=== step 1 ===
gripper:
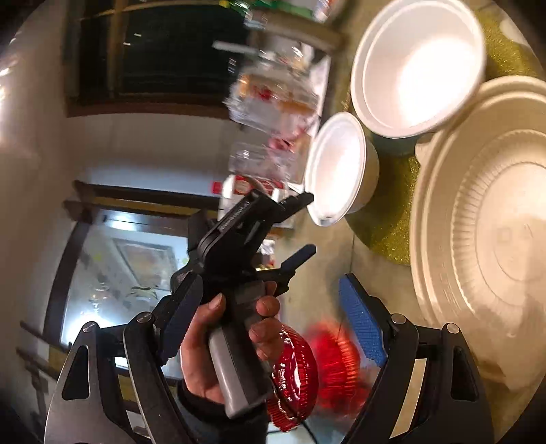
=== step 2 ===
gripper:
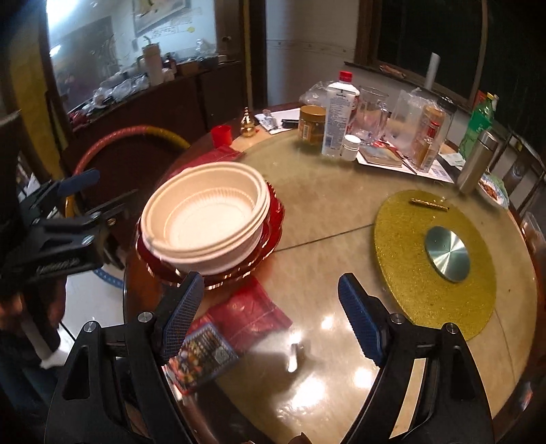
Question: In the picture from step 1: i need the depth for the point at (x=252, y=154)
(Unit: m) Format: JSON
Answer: {"answer_m": 0.43}

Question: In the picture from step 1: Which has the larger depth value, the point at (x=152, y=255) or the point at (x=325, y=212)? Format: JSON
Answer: {"answer": "point at (x=152, y=255)"}

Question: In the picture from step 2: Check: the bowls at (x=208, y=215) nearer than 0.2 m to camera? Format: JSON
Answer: {"answer": false}

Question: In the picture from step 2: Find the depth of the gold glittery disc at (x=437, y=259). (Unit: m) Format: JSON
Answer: {"answer_m": 0.27}

